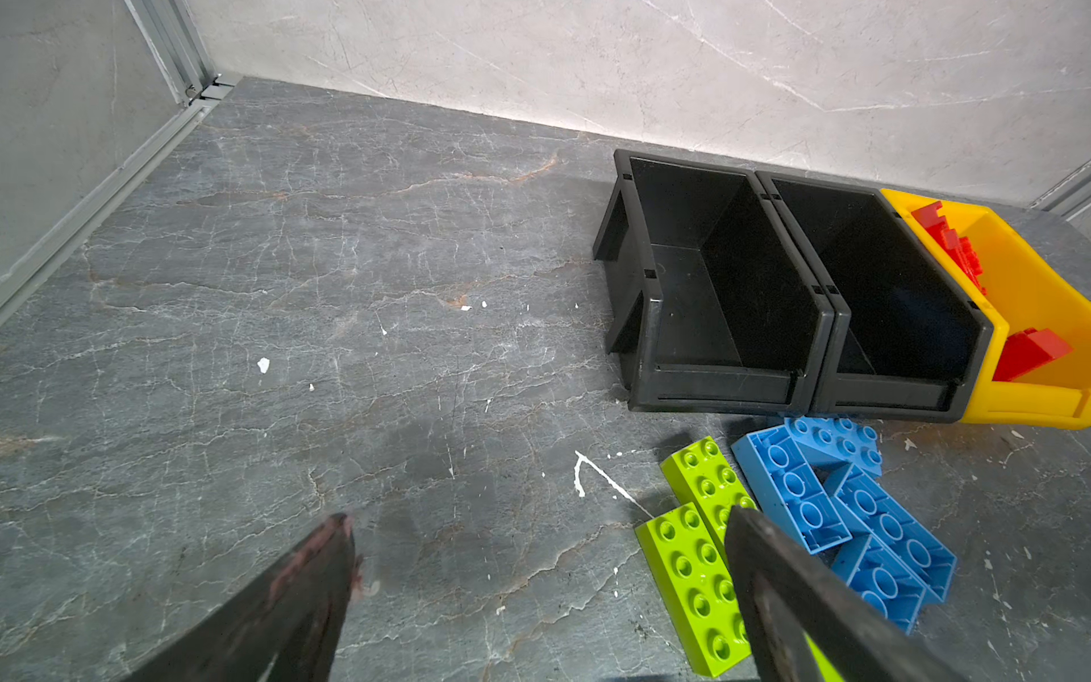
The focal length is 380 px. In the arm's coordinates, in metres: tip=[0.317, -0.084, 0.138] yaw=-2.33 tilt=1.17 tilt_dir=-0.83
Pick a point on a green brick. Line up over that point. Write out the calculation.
Green brick: pixel (702, 479)
Going straight down, the gripper lands at: (503, 608)
Offset right in the picture ≈ 0.113 m
Offset up in the picture ≈ 0.057 m
Picture right, in the arm's axes = (cos(yaw), sin(yaw)) = (cos(-2.33), sin(-2.33)) = (-0.688, -0.725)
Picture up, in the arm's axes = (-sin(yaw), cos(yaw)) = (0.725, -0.688)
Move = offset right × picture right + offset up × picture up = 0.113 × (-0.688, -0.725) + 0.057 × (0.725, -0.688) = (-0.036, -0.121) m
New position = tip + move = (0.317, -0.084) + (-0.036, -0.121) = (0.281, -0.205) m
Length of the move = √((-0.036)² + (-0.121)²) = 0.126 m
Lined up before moving (within 0.02 m)? 0.126 ≥ 0.02, so no
